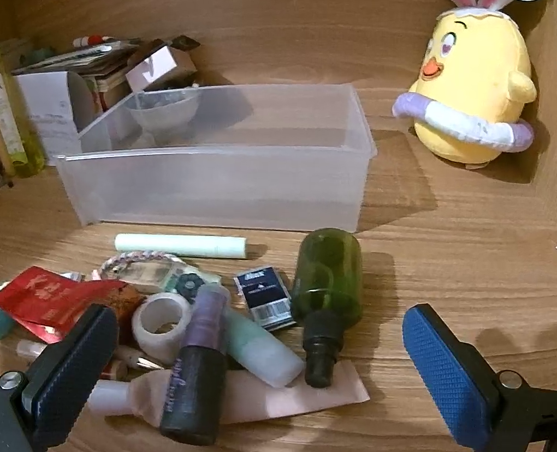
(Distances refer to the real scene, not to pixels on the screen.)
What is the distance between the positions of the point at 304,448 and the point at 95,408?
10.9cm

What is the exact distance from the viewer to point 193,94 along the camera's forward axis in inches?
13.90

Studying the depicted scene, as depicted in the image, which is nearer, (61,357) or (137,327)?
(61,357)

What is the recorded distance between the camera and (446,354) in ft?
0.26

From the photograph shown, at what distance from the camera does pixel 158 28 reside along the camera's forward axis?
0.40 meters

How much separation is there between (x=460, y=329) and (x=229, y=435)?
153mm

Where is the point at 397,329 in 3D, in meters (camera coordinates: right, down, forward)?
(0.075, 0.065, 0.194)

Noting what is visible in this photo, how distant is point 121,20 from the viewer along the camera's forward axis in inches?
15.58

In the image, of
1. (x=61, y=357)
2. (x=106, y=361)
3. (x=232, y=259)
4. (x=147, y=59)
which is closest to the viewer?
(x=61, y=357)

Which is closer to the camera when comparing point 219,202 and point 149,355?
point 149,355

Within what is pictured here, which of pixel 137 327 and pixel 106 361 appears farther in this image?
pixel 137 327

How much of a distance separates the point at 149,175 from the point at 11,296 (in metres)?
0.15

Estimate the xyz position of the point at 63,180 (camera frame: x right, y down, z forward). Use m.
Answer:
(-0.189, -0.039, 0.251)

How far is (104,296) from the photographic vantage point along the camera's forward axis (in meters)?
0.18

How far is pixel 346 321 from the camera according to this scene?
0.573ft

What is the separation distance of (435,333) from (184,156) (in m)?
0.20

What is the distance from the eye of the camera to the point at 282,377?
0.498 ft

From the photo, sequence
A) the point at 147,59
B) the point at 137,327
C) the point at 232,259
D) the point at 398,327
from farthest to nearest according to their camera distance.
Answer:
1. the point at 147,59
2. the point at 232,259
3. the point at 398,327
4. the point at 137,327

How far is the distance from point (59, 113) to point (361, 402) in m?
0.43

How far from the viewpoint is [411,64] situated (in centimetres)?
39.3

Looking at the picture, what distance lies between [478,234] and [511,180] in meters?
0.13

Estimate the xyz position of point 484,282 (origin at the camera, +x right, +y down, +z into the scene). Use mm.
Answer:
(153, 43, 215)

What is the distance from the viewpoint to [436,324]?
93 mm
